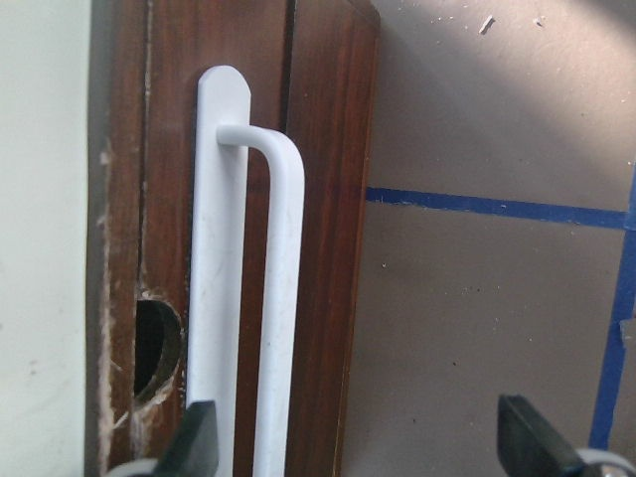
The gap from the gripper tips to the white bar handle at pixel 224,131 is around 107 millimeters.
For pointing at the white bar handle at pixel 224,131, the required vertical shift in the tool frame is up.
